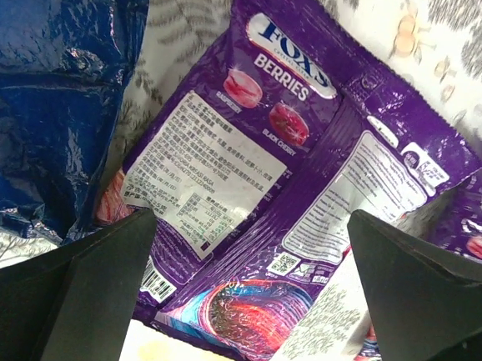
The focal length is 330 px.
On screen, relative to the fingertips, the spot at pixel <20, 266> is lower.
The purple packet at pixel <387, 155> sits 7 cm from the gripper's fingertips.
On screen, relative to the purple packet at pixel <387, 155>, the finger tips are lower.
